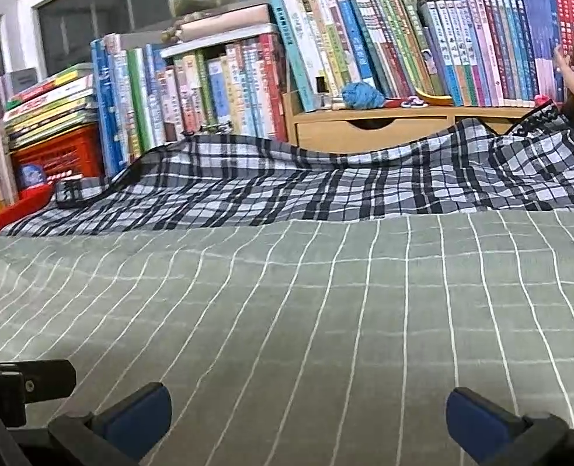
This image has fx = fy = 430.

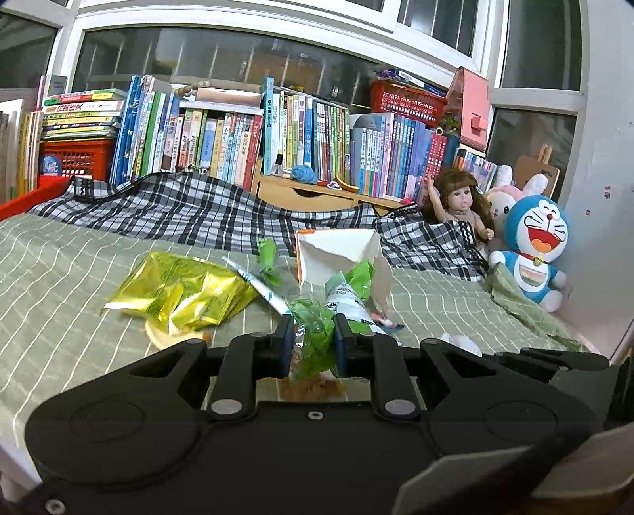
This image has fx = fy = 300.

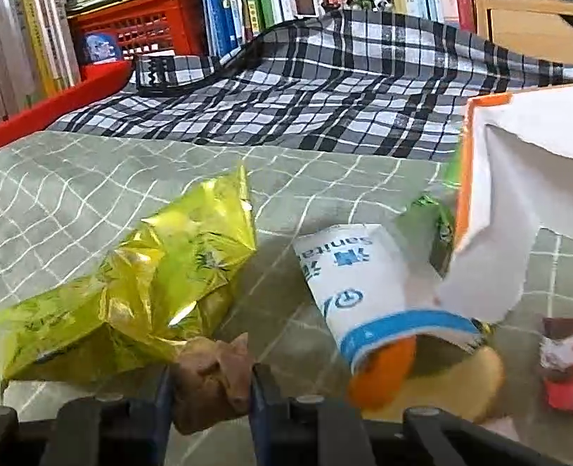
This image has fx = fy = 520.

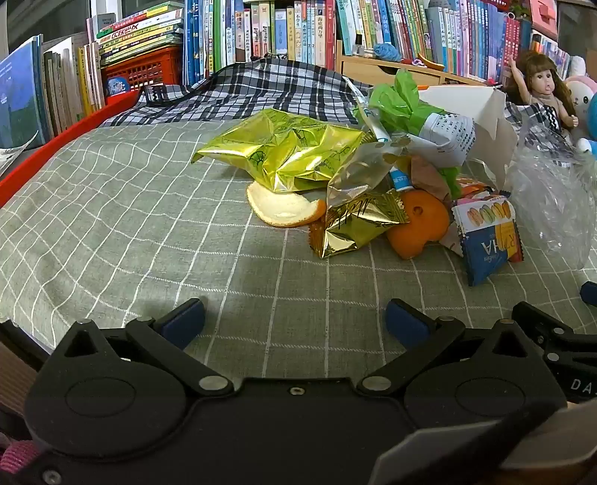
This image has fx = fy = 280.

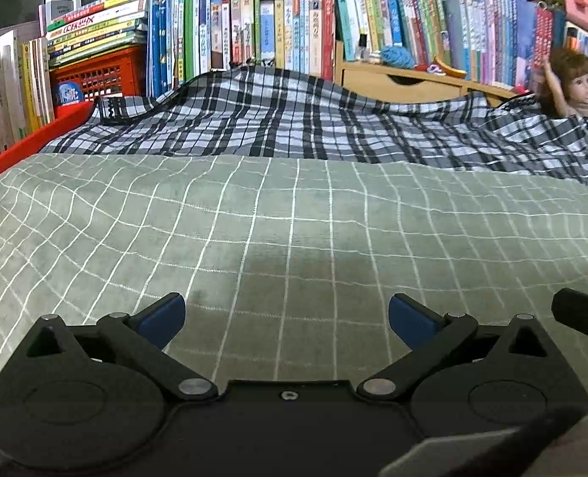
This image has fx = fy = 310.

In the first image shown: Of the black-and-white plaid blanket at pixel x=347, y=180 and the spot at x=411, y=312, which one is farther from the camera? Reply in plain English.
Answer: The black-and-white plaid blanket at pixel x=347, y=180, it's more distant.
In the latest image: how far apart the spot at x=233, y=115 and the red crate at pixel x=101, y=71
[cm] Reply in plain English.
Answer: They're about 29.5 cm apart.
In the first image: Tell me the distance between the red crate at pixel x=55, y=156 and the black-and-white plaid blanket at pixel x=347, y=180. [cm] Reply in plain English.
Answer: Somewhere around 57.4 cm.
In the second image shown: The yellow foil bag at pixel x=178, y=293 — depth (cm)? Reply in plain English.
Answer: That's 24.8 cm.
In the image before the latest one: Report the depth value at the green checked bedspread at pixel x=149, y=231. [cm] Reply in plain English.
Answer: The camera is 20.2 cm from the green checked bedspread at pixel x=149, y=231.
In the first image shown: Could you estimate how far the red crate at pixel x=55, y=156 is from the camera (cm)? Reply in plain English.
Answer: Somewhere near 76.7 cm.
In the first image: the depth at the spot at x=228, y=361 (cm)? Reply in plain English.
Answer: Roughly 26.6 cm from the viewpoint.
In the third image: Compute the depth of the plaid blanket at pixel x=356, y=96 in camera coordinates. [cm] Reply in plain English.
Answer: Close to 50.4 cm.
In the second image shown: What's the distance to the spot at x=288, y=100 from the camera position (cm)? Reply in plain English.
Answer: 66.7 cm from the camera.
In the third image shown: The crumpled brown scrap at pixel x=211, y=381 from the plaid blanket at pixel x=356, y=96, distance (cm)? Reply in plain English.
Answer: They're about 42.8 cm apart.
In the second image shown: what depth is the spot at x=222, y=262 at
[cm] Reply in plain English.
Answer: Looks like 41.1 cm.
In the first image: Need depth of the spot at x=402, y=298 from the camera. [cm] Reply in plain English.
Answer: The depth is 30.2 cm.
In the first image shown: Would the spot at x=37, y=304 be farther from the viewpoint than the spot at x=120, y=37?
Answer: no
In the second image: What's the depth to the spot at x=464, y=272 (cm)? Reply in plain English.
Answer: Approximately 57.6 cm.
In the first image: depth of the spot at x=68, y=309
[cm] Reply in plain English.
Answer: 36.1 cm.
